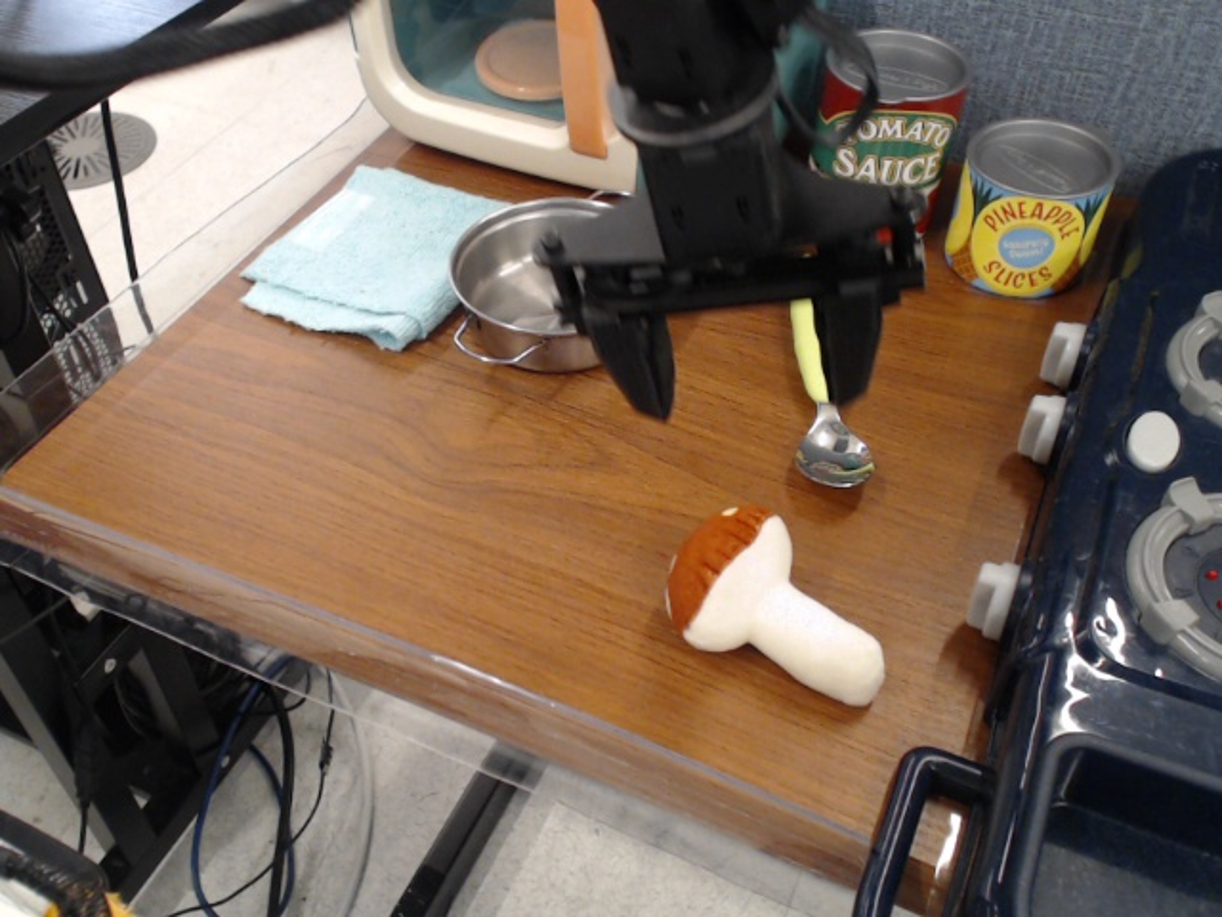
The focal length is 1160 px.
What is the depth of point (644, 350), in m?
0.324
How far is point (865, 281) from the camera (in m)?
0.300
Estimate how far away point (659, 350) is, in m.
0.346
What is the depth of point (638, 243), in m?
0.306
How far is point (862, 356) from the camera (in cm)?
32.0
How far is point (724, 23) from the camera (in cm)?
24.5
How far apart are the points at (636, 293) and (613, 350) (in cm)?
1.7
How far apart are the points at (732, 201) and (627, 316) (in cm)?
4.8
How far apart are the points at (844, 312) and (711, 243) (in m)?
0.041
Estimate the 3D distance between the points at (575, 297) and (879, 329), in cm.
8.4
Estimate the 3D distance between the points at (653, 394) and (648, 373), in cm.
1.0
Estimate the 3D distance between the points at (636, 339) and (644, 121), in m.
0.072
